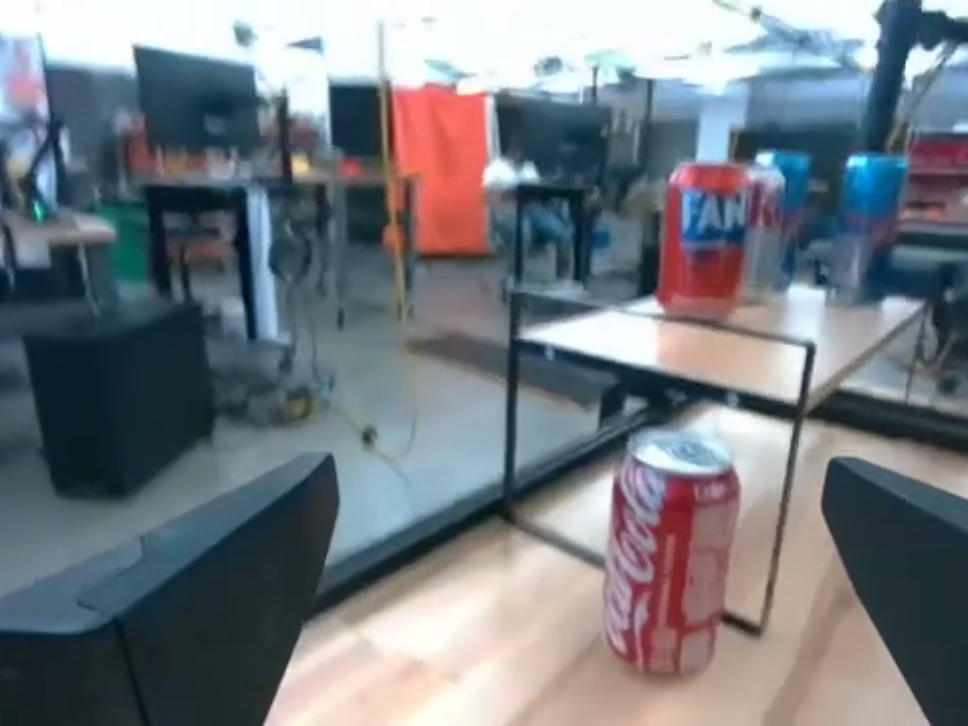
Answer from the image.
Q1. Would a ruler show the Coca-Cola can seen at x=676, y=491 as wider than 0.08 meters? Return JSON.
A1. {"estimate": false}

Q2. What's the distance to the Coca-Cola can seen at x=676, y=491 from the camera position in meters? Return JSON.
A2. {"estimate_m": 0.325}

Q3. Could you estimate how far the blue can seen at x=789, y=162 is from the camera in meters? Return JSON.
A3. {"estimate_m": 0.638}

Q4. I need the length of the Coca-Cola can seen at x=676, y=491. Give it in meters. Return JSON.
A4. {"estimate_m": 0.133}

